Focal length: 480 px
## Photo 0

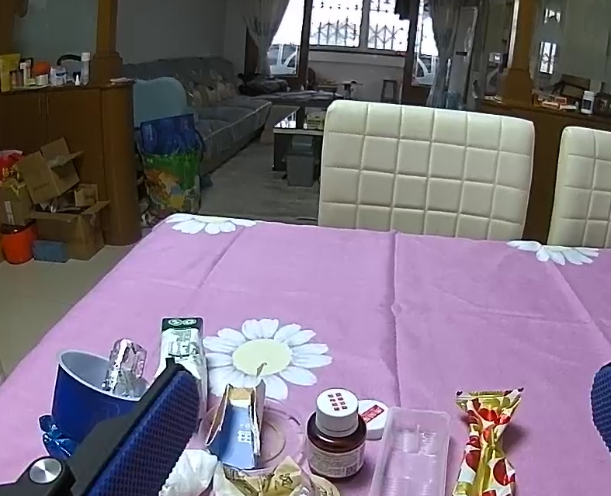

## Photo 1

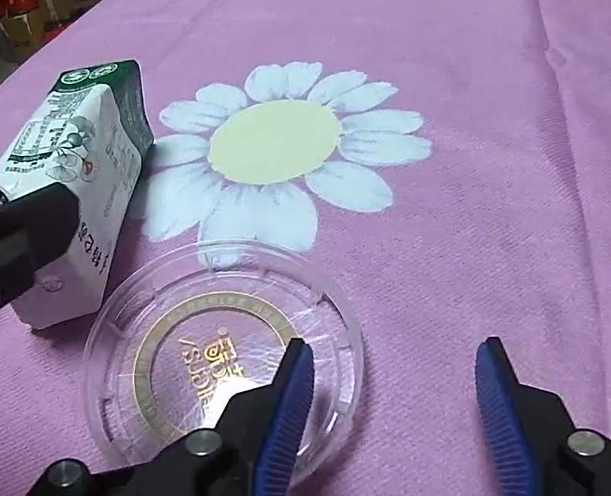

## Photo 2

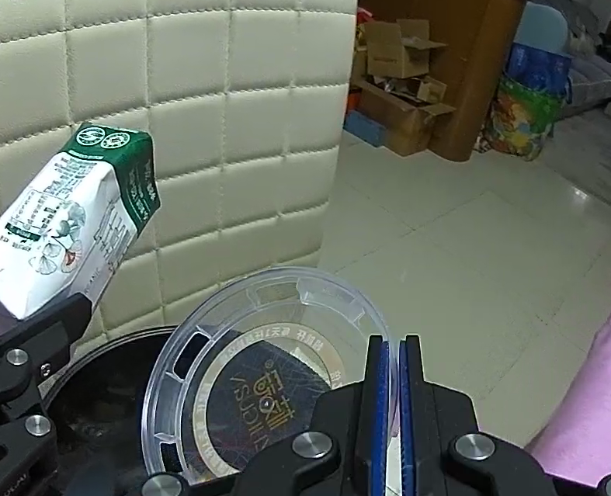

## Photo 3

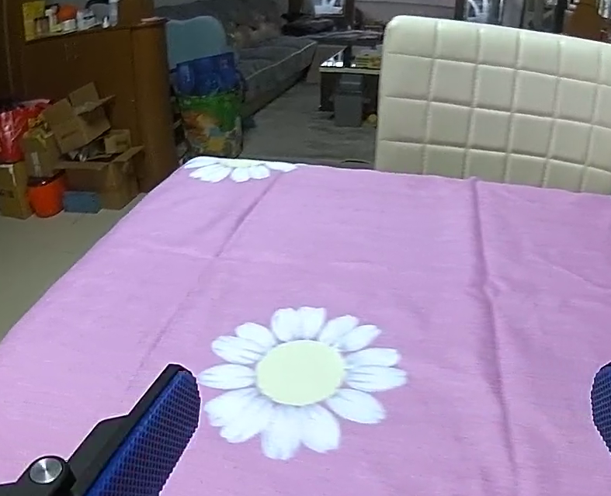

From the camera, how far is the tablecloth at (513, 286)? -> About 0.39m
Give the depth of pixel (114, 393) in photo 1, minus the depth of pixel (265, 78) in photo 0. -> -5.35m
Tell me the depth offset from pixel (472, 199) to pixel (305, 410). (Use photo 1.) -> About -0.07m
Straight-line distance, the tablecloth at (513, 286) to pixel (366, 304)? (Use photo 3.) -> About 0.13m
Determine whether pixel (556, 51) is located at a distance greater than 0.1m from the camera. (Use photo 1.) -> Yes
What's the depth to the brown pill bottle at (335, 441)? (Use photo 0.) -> About 0.32m
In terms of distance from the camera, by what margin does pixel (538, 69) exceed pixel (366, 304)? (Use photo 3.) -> About 0.22m
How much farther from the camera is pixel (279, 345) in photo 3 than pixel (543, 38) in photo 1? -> 0.08m
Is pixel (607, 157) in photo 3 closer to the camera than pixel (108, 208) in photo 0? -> Yes
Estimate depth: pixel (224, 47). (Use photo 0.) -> About 5.58m
